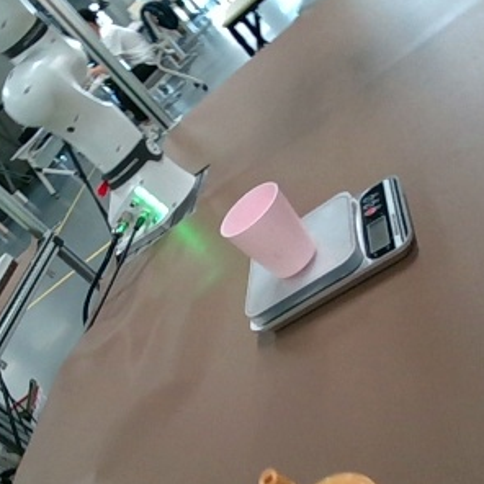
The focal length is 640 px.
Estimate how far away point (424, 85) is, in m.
0.864
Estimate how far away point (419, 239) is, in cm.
63.2
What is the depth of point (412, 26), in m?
1.046
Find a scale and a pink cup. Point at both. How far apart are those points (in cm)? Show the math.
Scale: at (362, 234), depth ≈ 66.6 cm
Pink cup: at (264, 226), depth ≈ 63.5 cm
Gap across the image ≈ 10.6 cm
Depth gap = 66.6 - 63.5 = 3.1 cm
Straight-line distance = sqrt(gap across the image^2 + depth gap^2) = sqrt(10.6^2 + 3.1^2) = 11.0 cm
